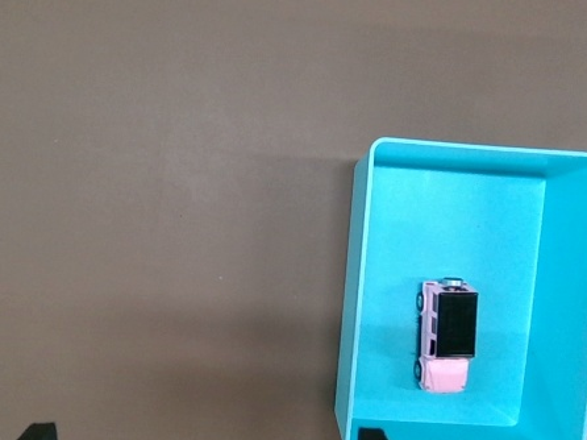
Where along the depth axis is the spot at pixel (445, 48), counting from the camera?
a: 601 mm
b: 1085 mm
-> a
what is distance of the spot at pixel (290, 301) to the camera
a: 582 mm
b: 1093 mm
-> a
How much is the distance from the spot at pixel (416, 187) to the spot at pixel (290, 301)?
a: 95 mm
b: 193 mm
-> b
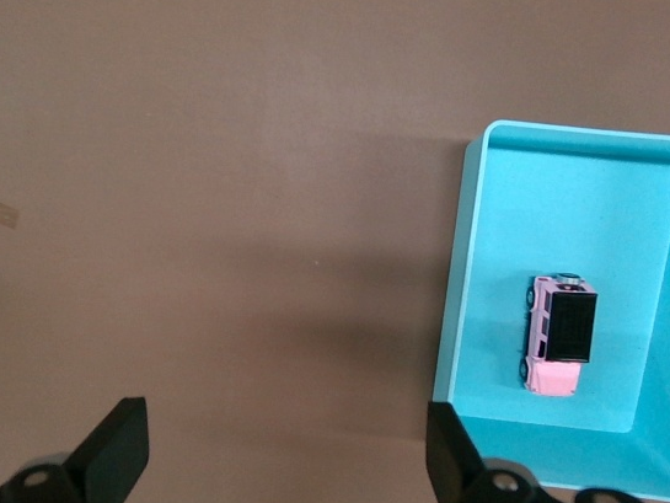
Where along the depth axis is the spot at pixel (138, 44), counting from the camera?
a: 484 mm
b: 279 mm
-> a
what is distance of the spot at pixel (268, 48) to the camera
a: 481 mm
b: 871 mm
c: 146 mm
d: 265 mm
-> a
How much is the distance from the spot at pixel (378, 106) to the spot at pixel (113, 84)?
a: 503 mm
b: 280 mm
-> b
